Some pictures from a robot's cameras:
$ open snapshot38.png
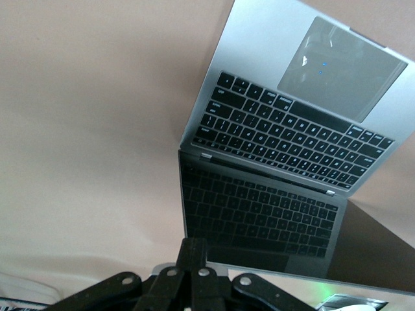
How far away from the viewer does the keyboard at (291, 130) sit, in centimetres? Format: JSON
{"value_cm": 34}
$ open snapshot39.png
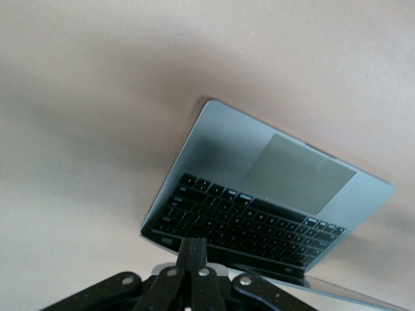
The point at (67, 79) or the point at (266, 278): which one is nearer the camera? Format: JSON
{"value": "point at (67, 79)"}
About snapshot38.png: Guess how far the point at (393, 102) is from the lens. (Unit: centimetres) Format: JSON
{"value_cm": 32}
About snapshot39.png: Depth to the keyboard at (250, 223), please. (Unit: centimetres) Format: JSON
{"value_cm": 35}
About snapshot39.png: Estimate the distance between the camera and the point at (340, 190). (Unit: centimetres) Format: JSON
{"value_cm": 34}
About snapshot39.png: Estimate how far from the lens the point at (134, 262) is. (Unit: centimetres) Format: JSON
{"value_cm": 37}
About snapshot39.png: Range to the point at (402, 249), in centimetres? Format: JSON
{"value_cm": 44}
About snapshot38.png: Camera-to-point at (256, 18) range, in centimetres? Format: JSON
{"value_cm": 26}
